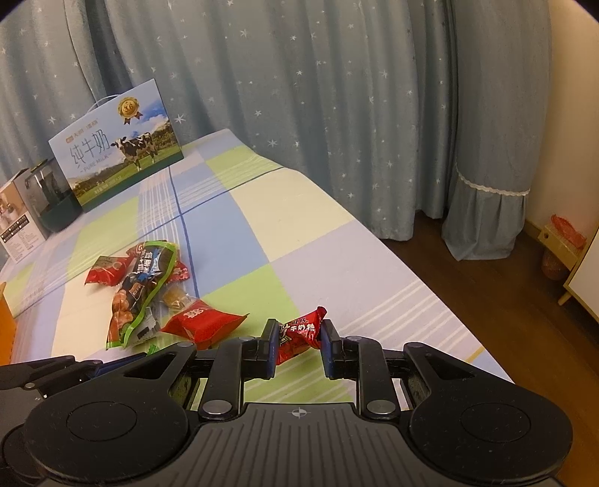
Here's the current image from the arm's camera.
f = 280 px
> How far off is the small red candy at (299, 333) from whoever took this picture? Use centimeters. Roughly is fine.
Estimated at 14 centimeters.
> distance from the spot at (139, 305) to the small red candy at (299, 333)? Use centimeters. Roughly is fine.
approx 16 centimeters
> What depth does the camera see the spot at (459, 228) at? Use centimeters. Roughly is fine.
It's roughly 115 centimeters from the lens.
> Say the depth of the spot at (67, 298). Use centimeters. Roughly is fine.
Roughly 30 centimeters.
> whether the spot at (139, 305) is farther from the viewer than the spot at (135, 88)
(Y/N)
N
